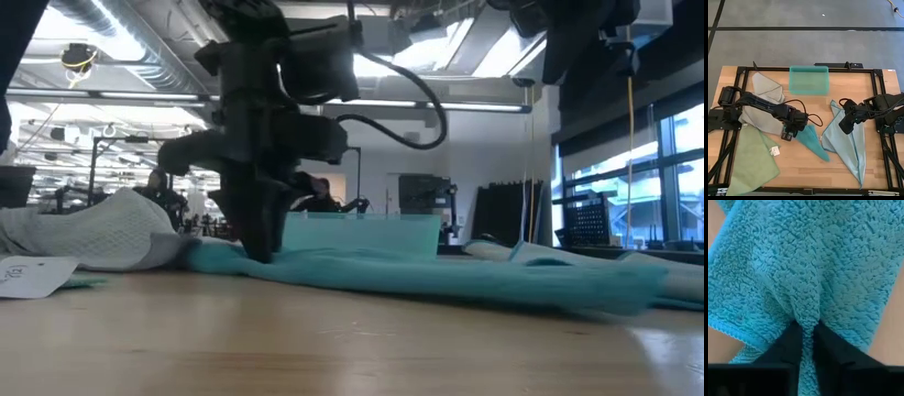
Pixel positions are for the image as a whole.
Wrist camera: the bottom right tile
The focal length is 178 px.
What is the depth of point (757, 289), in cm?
9.6
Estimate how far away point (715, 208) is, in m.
0.087
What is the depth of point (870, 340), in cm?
10.2
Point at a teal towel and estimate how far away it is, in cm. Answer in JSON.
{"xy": [822, 270], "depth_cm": 9.5}
